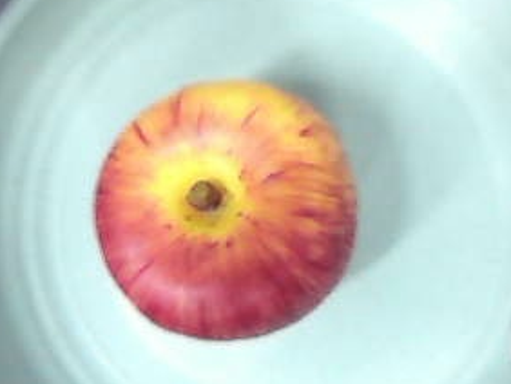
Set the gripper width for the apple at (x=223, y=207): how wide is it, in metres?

About 0.064 meters.

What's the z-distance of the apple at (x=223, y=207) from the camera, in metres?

About 0.194 meters.

